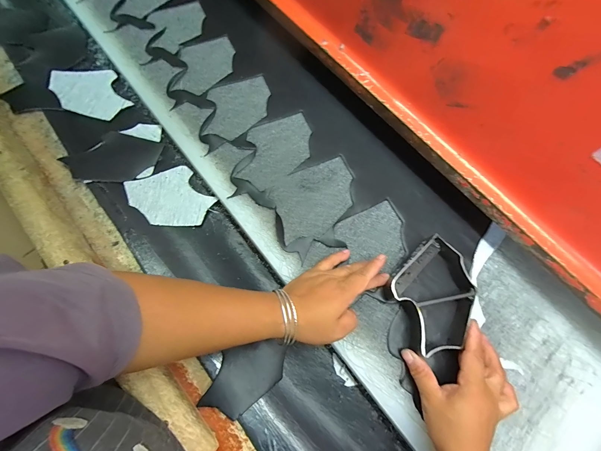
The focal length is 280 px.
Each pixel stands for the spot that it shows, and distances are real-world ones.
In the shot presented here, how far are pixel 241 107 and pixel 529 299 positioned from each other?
0.522 meters

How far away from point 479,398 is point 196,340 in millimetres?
300

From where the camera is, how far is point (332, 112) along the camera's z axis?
19.15 inches

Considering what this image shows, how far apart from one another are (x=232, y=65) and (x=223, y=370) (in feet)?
1.600

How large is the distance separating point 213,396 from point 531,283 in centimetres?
46.3

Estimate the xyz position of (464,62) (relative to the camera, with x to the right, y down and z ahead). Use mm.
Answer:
(178, -177, 301)

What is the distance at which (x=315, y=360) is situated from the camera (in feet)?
1.267

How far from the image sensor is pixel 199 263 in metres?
0.413

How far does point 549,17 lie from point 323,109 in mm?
306

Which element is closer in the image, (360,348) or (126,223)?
(360,348)

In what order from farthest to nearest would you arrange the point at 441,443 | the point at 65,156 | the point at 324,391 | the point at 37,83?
the point at 37,83 > the point at 65,156 > the point at 324,391 > the point at 441,443

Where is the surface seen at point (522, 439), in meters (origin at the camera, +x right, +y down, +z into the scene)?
(0.271, 0.261, 0.339)

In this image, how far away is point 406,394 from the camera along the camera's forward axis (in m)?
0.346

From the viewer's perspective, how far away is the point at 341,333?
12.73 inches

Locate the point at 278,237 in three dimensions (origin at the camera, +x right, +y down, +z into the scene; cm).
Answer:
(-3.2, 1.8, 39.7)

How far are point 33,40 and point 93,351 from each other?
594mm

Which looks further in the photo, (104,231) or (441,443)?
(104,231)

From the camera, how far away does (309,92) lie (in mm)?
494

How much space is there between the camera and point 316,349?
39.1cm

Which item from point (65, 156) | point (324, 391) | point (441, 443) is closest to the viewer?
point (441, 443)

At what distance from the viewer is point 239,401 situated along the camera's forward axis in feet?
1.124

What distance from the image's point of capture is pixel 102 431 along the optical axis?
176mm

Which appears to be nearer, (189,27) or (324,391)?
(324,391)
